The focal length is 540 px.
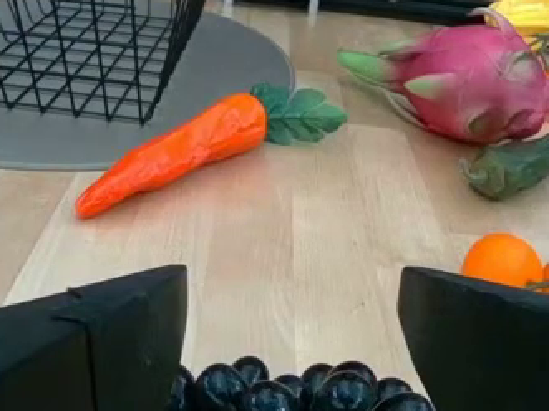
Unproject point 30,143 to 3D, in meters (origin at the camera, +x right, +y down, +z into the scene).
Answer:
(-0.184, -0.047, 0.395)

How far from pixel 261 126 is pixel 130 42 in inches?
9.85

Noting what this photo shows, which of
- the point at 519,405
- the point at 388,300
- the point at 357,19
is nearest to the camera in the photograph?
the point at 519,405

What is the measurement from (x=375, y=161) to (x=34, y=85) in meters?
0.307

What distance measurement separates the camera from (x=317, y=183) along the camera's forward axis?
40.7cm

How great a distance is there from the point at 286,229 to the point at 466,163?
0.185 m

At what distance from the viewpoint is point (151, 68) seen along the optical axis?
0.529m

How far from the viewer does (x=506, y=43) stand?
1.436 ft

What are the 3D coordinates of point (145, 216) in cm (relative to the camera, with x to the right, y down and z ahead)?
(-8.5, 0.7, 34.9)

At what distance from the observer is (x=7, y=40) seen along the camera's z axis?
54.5 cm

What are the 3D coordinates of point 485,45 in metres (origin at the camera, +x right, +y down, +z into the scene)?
(0.169, -0.129, 0.437)

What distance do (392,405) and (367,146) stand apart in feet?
0.923

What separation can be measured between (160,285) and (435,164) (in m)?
0.395

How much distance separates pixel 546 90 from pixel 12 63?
18.81 inches

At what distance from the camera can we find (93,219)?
34.0 centimetres

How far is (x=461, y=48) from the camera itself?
44.2cm

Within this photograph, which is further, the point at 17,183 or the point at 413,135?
the point at 413,135

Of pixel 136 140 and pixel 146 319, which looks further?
pixel 136 140

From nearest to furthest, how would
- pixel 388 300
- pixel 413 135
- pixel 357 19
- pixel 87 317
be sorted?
1. pixel 87 317
2. pixel 388 300
3. pixel 413 135
4. pixel 357 19

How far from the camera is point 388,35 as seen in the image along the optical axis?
712 millimetres

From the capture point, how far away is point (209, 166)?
0.407 metres

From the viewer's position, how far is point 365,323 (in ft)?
0.994

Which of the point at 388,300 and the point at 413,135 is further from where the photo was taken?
the point at 413,135
